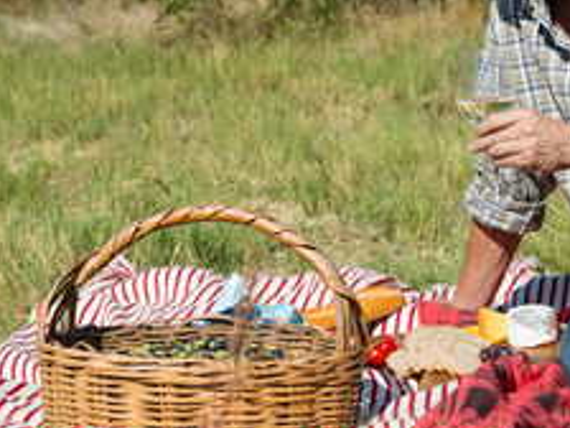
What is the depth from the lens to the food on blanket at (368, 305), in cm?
421.5
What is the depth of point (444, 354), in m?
3.762
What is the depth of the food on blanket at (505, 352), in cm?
362.1
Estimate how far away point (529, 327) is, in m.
3.809
